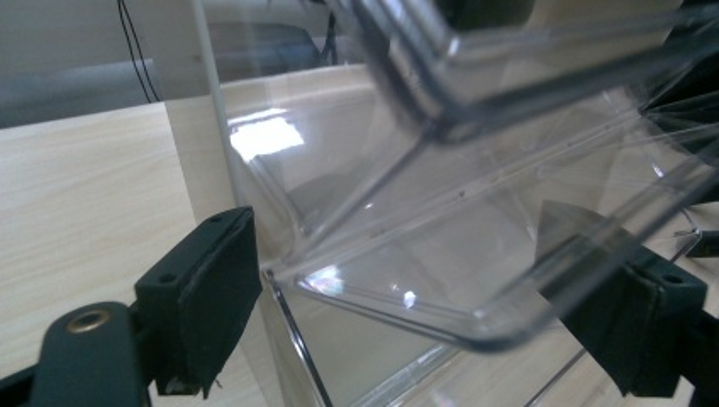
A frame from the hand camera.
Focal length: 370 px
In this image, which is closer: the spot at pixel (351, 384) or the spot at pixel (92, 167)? the spot at pixel (351, 384)
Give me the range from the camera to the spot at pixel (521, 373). 23.1 cm
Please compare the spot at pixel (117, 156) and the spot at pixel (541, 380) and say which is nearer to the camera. the spot at pixel (541, 380)
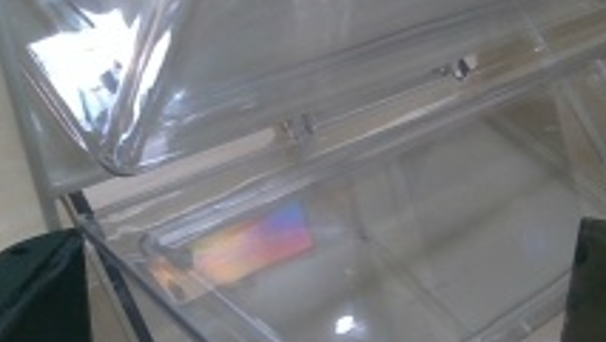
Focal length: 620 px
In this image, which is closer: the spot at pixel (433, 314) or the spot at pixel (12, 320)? the spot at pixel (12, 320)
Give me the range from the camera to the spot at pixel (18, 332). 6.9 cm
